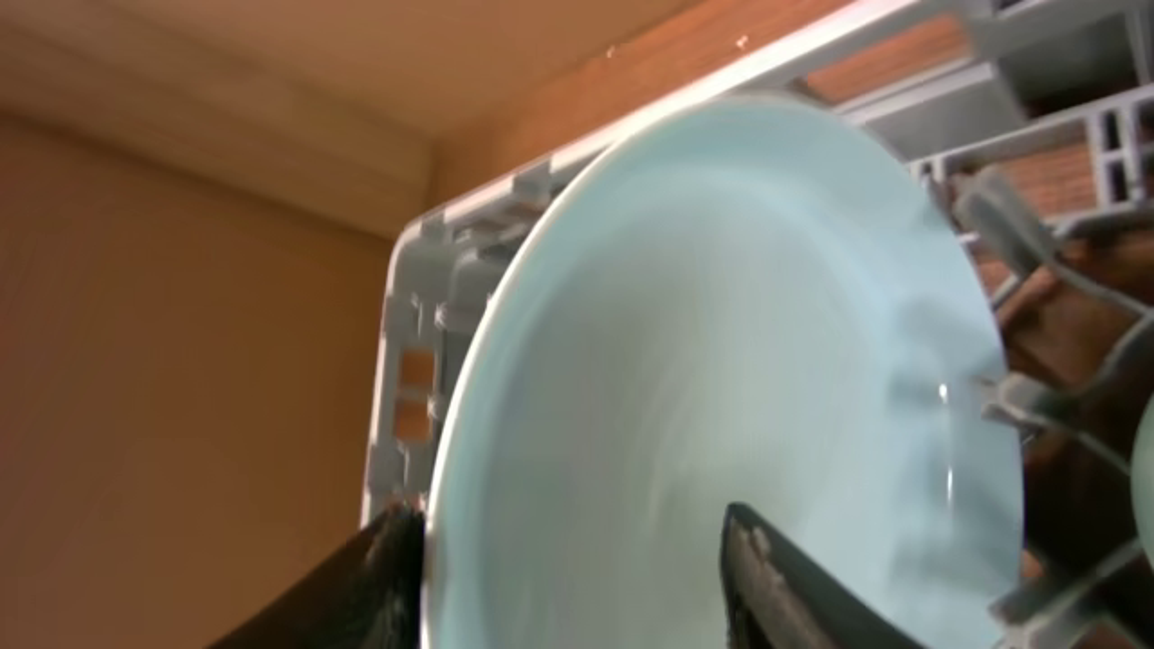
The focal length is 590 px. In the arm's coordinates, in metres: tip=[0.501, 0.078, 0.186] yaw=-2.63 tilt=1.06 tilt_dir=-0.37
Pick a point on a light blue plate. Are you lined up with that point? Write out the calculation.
Light blue plate: at (687, 417)
Going straight down, the gripper lands at: (949, 515)
Offset right in the image ~ -0.007 m
Offset up in the image ~ 0.024 m
Image right, in the arm's axes = (cos(yaw), sin(yaw)) = (cos(-2.63), sin(-2.63)) = (-0.872, -0.490)
Image up, in the arm's axes = (-sin(yaw), cos(yaw)) = (0.490, -0.872)
Move = offset right * image right + offset up * image up = -0.007 * (-0.872, -0.490) + 0.024 * (0.490, -0.872) = (0.018, -0.017) m
Target = tip + move = (0.501, 0.078) + (0.018, -0.017) = (0.519, 0.061) m
Length of the move = sqrt(0.018**2 + (-0.017)**2) = 0.025 m
Lined up (within 0.02 m)? 0.025 >= 0.02, so no
